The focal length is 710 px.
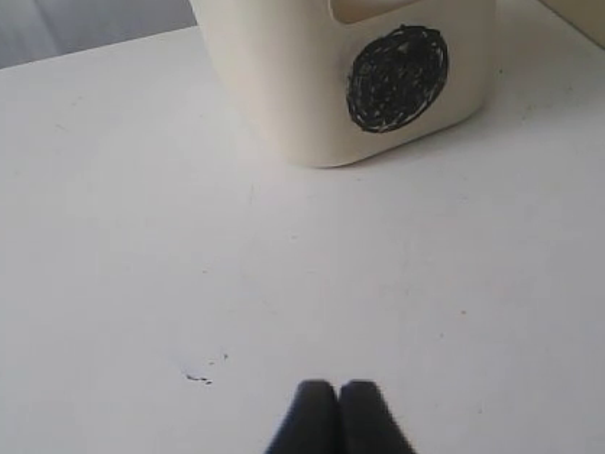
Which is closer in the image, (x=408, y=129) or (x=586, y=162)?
(x=586, y=162)

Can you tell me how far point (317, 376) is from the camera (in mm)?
330

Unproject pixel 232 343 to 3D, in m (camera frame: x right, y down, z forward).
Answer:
(-0.035, 0.059, 0.359)

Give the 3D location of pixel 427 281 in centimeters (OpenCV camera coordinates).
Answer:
(6.5, 2.8, 36.8)

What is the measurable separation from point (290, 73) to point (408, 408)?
0.676ft

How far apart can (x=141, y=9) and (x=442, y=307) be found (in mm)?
538

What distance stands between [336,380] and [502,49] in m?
0.342

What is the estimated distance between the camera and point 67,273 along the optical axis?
435 millimetres

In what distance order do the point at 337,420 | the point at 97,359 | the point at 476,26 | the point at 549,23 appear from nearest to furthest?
the point at 337,420 < the point at 97,359 < the point at 476,26 < the point at 549,23

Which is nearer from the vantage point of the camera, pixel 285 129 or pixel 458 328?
pixel 458 328

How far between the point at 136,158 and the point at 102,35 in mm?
291

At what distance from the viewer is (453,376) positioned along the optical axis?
12.36 inches

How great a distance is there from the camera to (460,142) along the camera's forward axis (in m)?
0.468

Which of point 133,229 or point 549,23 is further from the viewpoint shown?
point 549,23

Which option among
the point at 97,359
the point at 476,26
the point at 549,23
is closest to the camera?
the point at 97,359

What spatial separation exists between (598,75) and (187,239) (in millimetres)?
306

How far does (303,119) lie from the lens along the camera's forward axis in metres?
0.438

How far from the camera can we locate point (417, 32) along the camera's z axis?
1.368ft

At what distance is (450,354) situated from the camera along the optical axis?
324 millimetres

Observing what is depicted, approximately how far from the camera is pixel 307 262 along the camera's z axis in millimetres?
399

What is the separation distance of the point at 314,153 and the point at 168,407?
195 millimetres

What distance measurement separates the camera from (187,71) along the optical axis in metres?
0.637

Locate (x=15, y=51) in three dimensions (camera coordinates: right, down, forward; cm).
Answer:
(-29.9, -18.3, 76.5)
